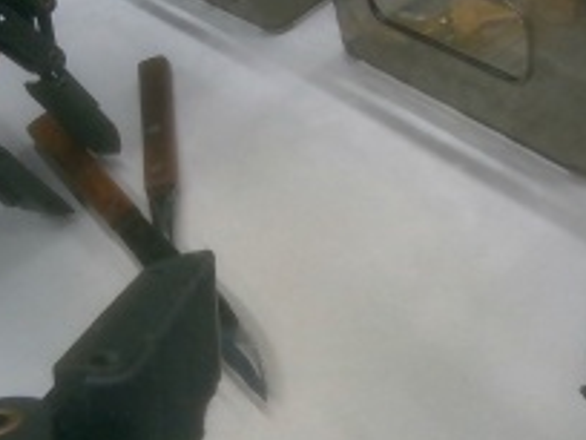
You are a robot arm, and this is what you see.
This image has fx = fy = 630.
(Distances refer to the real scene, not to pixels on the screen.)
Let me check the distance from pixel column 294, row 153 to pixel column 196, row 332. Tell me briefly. About 0.192 m, straight-line.
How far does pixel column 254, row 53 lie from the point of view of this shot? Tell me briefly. Pixel column 254, row 53 sits about 0.334 m away.
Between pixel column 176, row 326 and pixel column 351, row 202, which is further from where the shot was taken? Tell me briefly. Pixel column 351, row 202 is deeper.
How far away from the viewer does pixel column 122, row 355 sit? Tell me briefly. 0.071 m.
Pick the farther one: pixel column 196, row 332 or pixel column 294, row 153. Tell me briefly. That would be pixel column 294, row 153.
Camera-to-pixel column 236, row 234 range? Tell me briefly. Estimated at 0.252 m.
